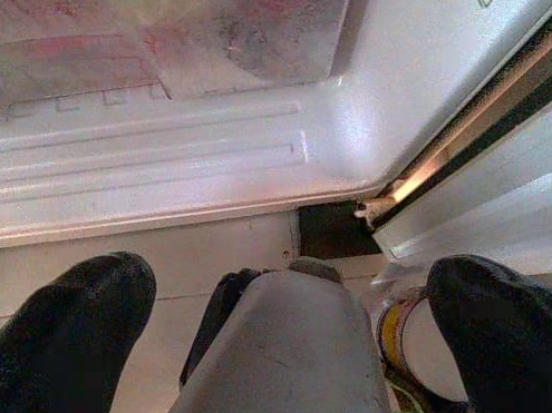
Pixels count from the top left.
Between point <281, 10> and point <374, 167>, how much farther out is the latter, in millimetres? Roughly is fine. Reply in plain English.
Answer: The extra depth of point <374, 167> over point <281, 10> is 89 millimeters.
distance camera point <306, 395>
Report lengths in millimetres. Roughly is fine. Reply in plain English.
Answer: Point <306, 395> has a depth from the camera of 108 millimeters.
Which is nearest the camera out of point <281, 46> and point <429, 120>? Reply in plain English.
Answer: From the camera's viewpoint, the closer of point <281, 46> and point <429, 120> is point <429, 120>.
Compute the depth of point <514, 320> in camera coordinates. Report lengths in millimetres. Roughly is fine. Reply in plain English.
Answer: From where the picture was taken, point <514, 320> is about 75 millimeters away.
